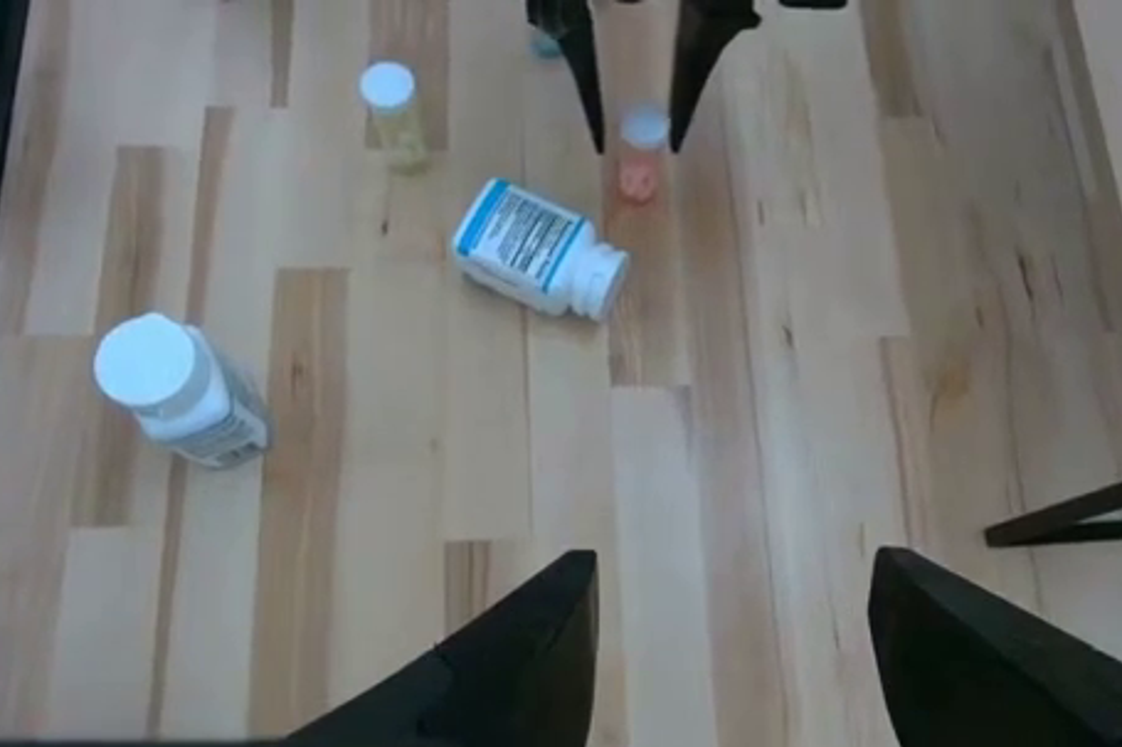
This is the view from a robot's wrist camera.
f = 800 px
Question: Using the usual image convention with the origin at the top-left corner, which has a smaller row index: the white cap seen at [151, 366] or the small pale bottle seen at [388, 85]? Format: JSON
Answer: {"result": "the small pale bottle"}

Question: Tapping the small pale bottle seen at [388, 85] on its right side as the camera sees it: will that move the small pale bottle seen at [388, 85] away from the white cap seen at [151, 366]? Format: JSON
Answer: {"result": "no"}

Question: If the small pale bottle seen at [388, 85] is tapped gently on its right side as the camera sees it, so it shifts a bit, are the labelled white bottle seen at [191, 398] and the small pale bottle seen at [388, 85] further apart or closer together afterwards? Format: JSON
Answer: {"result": "closer together"}

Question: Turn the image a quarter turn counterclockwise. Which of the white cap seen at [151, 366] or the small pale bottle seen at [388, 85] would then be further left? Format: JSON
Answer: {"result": "the small pale bottle"}

